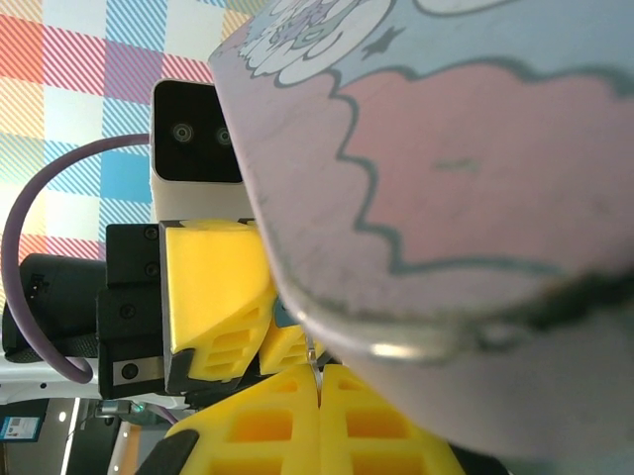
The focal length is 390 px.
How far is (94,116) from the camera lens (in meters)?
0.65

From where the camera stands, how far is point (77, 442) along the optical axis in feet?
3.01

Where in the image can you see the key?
[313, 358]

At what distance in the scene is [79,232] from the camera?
2.324 feet

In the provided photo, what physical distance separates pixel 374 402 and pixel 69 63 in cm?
74.1

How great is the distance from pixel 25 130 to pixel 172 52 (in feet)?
0.90

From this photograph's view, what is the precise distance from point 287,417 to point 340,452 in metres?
0.02

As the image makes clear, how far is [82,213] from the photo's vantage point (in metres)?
0.70

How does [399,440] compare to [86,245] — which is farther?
[86,245]

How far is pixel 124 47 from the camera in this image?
2.042 ft

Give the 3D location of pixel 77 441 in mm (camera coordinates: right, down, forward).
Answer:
(-558, 484, 918)

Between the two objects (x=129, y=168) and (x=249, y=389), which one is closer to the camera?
(x=249, y=389)

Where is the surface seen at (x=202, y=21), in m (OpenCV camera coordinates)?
(-0.180, -0.357, 0.633)

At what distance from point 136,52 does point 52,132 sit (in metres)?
0.19

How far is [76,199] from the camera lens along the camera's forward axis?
688 mm

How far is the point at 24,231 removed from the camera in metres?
0.69

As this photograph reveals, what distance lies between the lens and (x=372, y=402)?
0.07 meters
